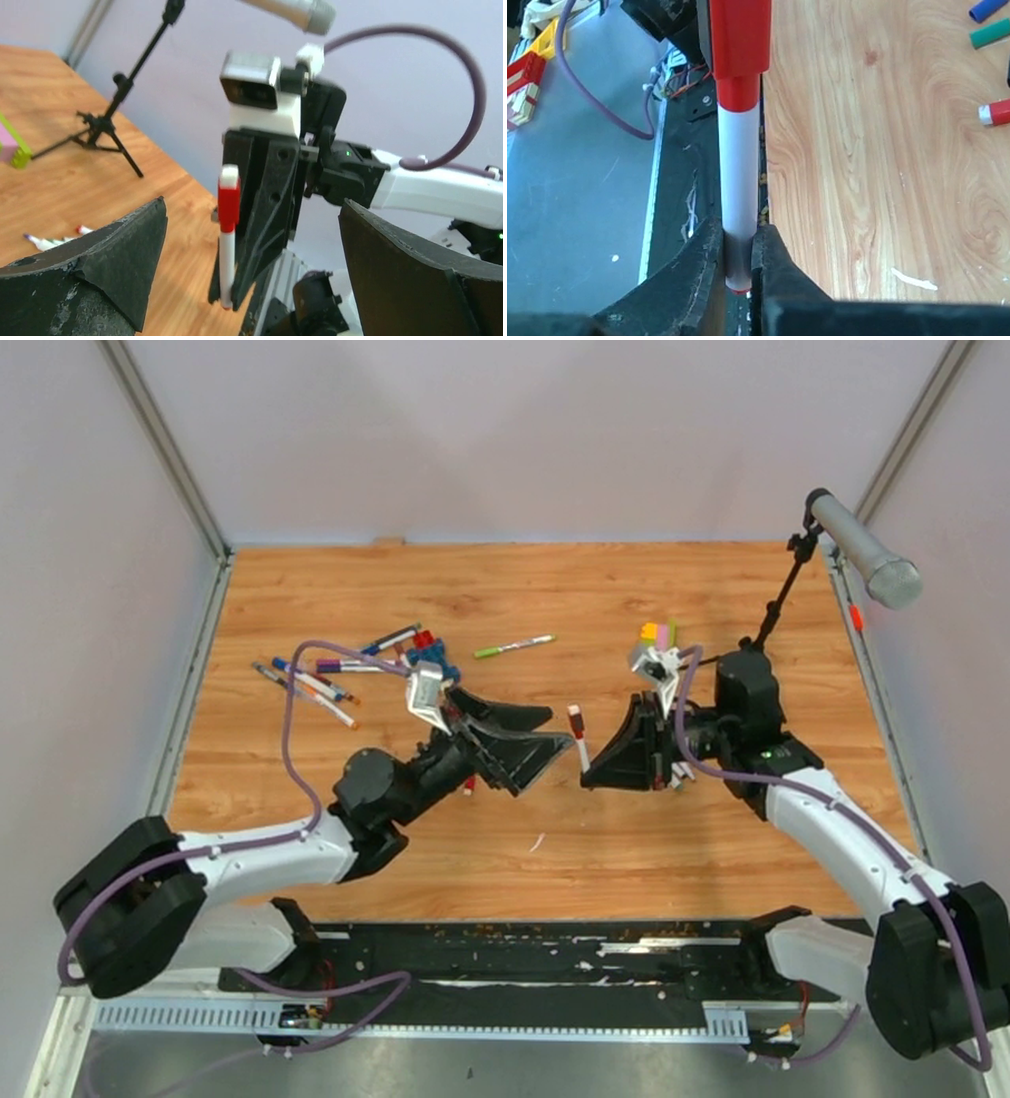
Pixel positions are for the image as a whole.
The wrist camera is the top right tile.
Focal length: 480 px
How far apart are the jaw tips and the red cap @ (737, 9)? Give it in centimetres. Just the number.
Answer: 8.2
